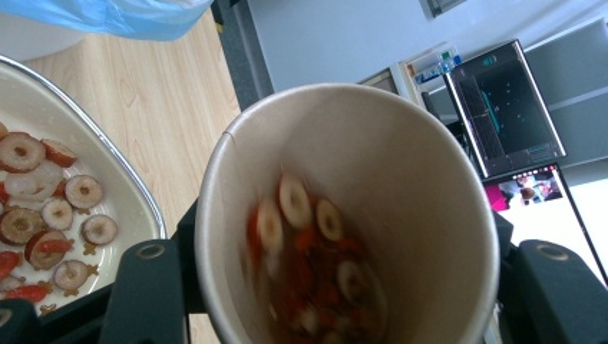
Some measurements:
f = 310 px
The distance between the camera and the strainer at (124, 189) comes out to 0.18 meters.
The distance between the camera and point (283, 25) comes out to 1.63 meters.
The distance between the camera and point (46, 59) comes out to 0.28 meters.
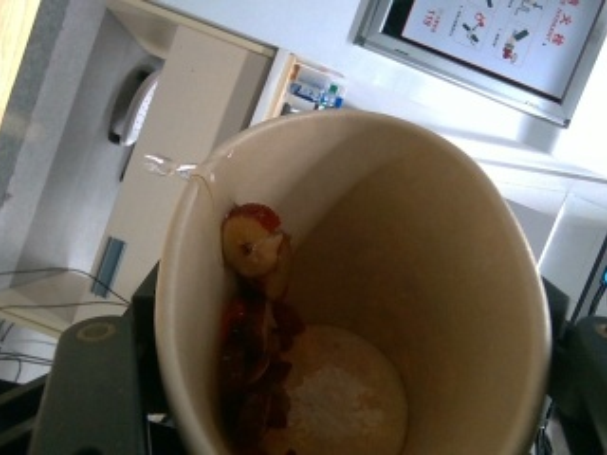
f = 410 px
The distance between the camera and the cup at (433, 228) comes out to 0.10 meters.
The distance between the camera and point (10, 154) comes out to 1.28 meters.
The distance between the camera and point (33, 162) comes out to 1.40 meters.
